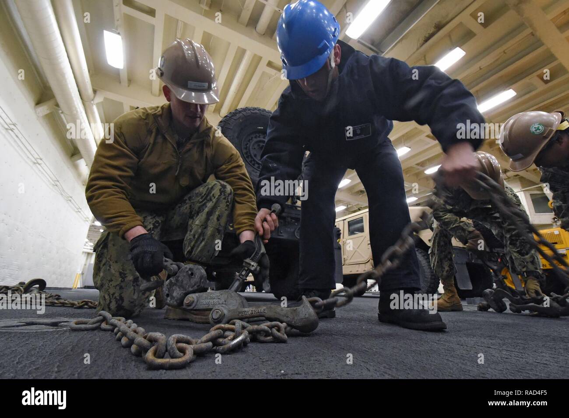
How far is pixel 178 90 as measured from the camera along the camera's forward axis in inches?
55.7

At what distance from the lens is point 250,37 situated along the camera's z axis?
4.29m

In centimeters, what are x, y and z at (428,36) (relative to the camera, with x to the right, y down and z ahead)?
(223, -269, 422)

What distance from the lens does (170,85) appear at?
56.8 inches

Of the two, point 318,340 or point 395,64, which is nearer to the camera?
point 318,340

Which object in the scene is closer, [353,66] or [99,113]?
[353,66]

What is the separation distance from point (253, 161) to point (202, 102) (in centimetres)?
111

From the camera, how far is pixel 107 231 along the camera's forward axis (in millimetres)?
1431

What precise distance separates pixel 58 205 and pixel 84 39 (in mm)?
3247

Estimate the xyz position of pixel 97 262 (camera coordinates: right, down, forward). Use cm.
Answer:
(-98, 28, 143)

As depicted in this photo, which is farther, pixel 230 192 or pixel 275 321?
pixel 230 192

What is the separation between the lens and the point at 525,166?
208 cm

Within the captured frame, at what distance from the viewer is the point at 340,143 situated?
1.41 meters

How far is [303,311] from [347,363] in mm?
305

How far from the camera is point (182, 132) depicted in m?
1.49

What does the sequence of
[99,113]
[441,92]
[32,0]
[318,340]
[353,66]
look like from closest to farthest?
1. [318,340]
2. [441,92]
3. [353,66]
4. [32,0]
5. [99,113]

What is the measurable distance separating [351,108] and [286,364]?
3.64 feet

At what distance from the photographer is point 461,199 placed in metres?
2.33

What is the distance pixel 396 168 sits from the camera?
139 centimetres

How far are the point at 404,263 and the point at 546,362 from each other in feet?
1.95

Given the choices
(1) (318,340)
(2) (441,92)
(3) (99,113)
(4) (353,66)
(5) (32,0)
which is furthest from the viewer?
(3) (99,113)

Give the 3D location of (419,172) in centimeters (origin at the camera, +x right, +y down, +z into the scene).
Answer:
(451, -124, 909)
